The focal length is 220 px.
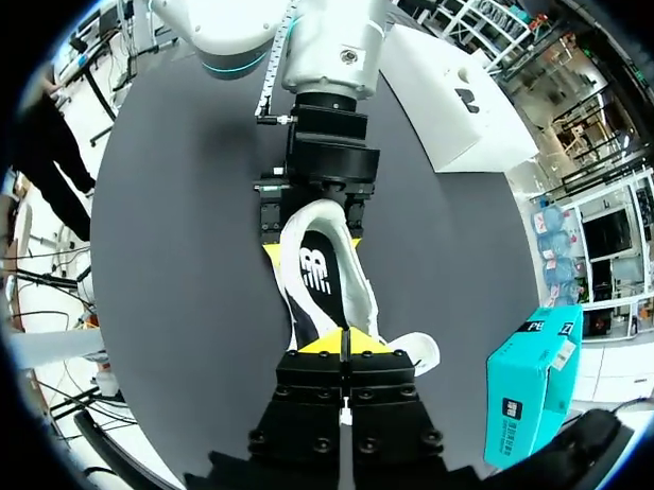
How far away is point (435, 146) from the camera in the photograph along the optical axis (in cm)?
36.4

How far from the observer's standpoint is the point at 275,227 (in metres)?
0.235

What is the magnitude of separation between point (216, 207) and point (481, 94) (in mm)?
680

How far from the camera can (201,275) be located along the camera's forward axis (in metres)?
0.270

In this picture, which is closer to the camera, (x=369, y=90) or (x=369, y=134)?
(x=369, y=90)

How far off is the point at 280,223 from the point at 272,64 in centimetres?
16.6

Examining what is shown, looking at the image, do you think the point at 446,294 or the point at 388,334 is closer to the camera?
the point at 388,334

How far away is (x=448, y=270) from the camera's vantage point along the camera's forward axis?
13.80 inches

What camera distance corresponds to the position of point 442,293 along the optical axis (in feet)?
1.113

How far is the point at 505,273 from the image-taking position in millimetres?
387

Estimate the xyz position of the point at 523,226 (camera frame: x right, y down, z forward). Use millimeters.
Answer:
(545, -55, 441)

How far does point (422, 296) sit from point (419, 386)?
0.161 meters

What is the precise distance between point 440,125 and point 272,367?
19.18 inches

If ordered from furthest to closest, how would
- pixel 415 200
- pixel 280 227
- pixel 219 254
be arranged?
pixel 415 200 > pixel 219 254 > pixel 280 227

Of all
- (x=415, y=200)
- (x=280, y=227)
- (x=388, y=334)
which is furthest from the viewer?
(x=415, y=200)

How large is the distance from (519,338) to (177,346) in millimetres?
650

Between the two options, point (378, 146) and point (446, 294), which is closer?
point (446, 294)

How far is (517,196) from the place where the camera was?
5.350 feet

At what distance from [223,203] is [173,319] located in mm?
184

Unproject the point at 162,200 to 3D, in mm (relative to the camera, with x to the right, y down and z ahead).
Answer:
(-260, -69, 276)

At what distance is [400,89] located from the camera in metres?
0.398

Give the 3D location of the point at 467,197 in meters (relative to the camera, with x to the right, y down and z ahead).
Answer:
(0.297, -0.103, 0.400)

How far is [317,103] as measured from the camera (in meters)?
0.173
